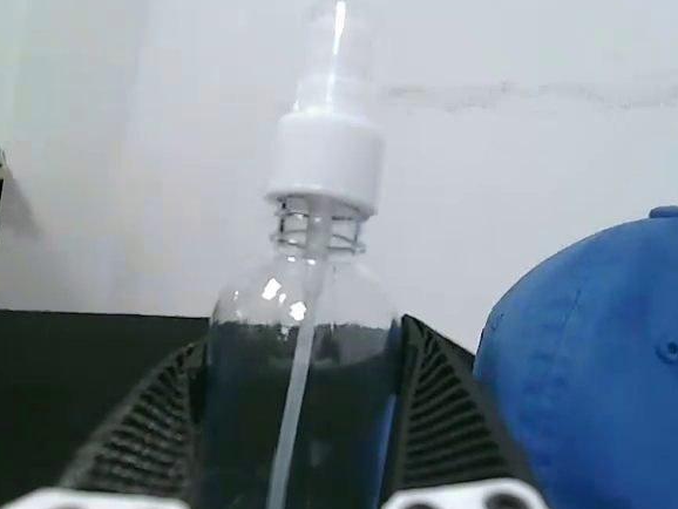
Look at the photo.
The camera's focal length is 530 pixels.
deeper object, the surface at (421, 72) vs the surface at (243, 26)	The surface at (243, 26)
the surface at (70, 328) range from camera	10.9 inches
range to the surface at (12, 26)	54.7 inches
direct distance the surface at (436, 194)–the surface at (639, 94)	7.9 inches
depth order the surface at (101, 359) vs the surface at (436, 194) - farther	The surface at (436, 194)
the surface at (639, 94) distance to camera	18.7 inches
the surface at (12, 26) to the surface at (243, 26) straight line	36.4 inches
